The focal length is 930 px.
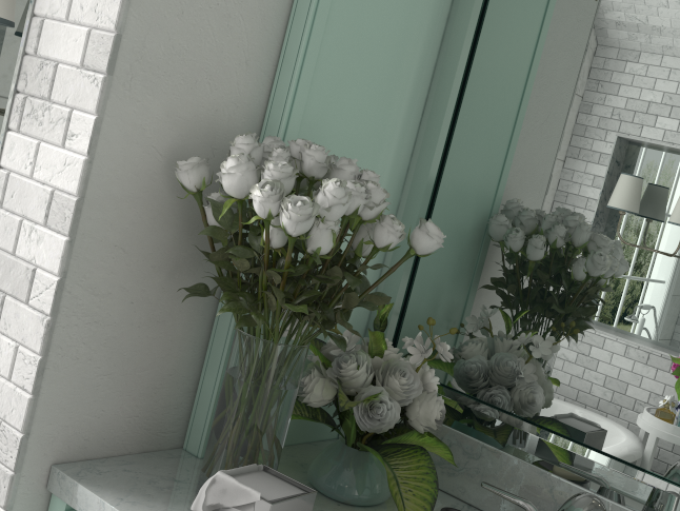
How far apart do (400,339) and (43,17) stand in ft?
3.22

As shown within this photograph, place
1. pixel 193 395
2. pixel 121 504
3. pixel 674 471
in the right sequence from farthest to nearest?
pixel 193 395 → pixel 674 471 → pixel 121 504

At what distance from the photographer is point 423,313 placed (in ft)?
6.70

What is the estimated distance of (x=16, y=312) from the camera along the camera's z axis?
160 centimetres

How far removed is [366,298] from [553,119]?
579mm

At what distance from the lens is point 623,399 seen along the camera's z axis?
1.75 meters

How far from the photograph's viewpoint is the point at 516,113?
1934 mm

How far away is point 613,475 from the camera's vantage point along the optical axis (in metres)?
1.73

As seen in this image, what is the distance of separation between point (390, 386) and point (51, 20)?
0.87 meters

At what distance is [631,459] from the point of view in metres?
1.73

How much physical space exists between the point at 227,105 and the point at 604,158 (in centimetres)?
73

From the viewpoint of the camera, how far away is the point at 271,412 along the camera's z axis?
158cm

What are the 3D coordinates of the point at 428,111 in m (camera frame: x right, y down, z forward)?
(0.20, -0.32, 2.05)

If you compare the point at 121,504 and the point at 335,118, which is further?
the point at 335,118

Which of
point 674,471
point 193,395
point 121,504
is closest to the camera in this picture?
point 121,504

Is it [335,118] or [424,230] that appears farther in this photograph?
[335,118]

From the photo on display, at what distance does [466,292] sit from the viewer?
1.98 metres

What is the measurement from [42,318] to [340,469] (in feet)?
2.00

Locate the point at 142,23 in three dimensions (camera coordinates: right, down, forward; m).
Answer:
(-0.32, -0.37, 1.53)

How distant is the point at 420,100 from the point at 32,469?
1.08 meters

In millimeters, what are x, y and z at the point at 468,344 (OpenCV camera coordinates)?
(274, 188, 1967)

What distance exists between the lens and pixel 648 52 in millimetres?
1762

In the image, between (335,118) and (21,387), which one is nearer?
(21,387)
